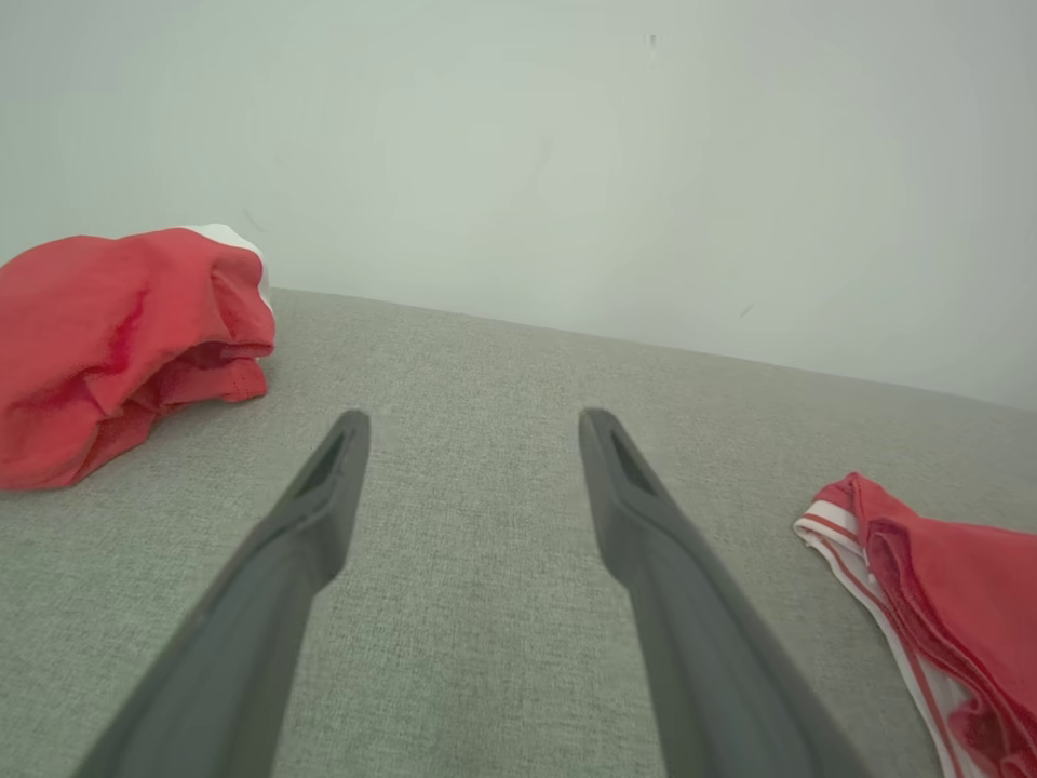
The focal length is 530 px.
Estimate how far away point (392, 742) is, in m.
0.167
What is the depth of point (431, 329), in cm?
41.5
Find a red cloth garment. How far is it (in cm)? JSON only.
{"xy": [115, 331], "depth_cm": 23.6}
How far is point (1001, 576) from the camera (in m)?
0.205
